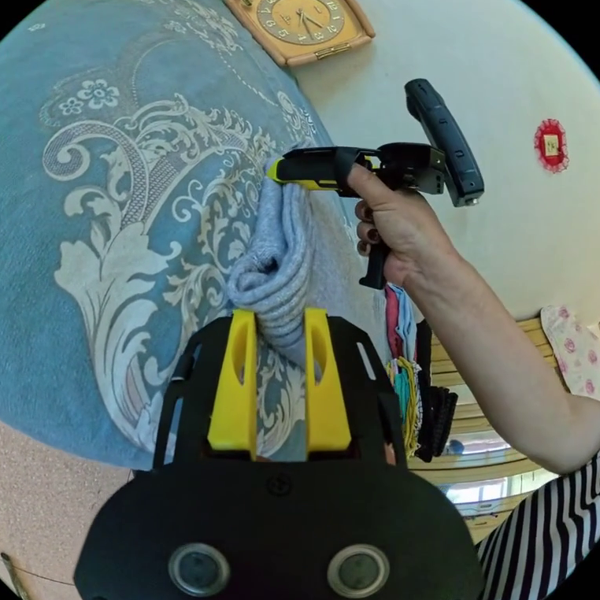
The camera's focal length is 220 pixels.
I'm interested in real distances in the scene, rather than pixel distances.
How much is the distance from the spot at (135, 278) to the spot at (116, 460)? 10.3 centimeters
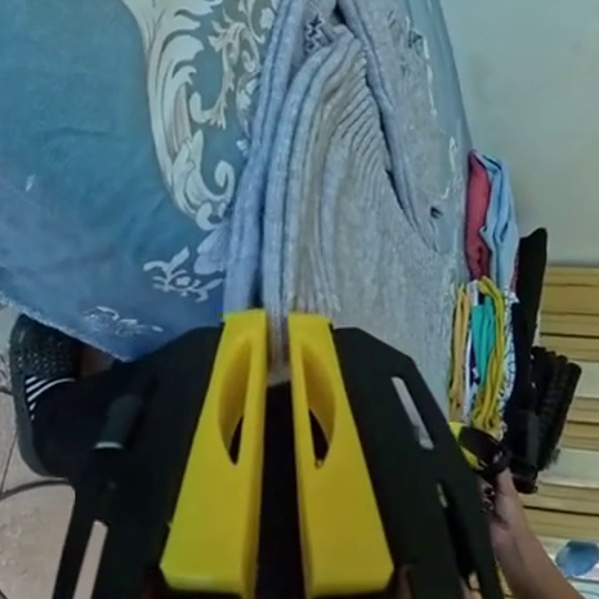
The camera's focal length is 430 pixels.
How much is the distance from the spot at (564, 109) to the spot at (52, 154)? 128.5 centimeters
